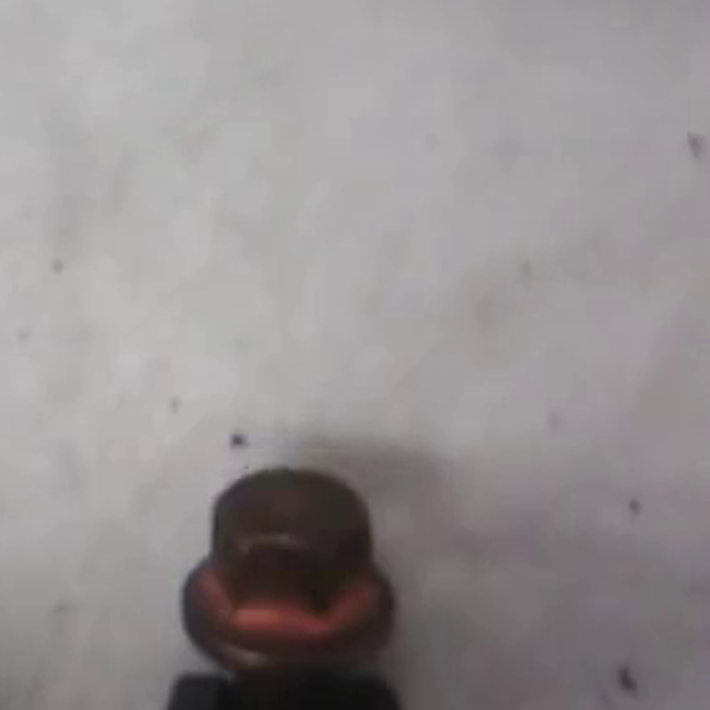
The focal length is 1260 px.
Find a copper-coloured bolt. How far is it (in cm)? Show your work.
Location: (292, 588)
Edges: (288, 470), (288, 666)
Size in the image = 666 - 470 = 196 px
Actual size ≈ 1.6 cm
Distance = focal length * actual size / size in the image = 1260 * 1.6 / 196 = 10.3 cm
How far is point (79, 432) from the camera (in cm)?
12.2
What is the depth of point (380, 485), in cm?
12.1
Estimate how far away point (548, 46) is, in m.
0.11
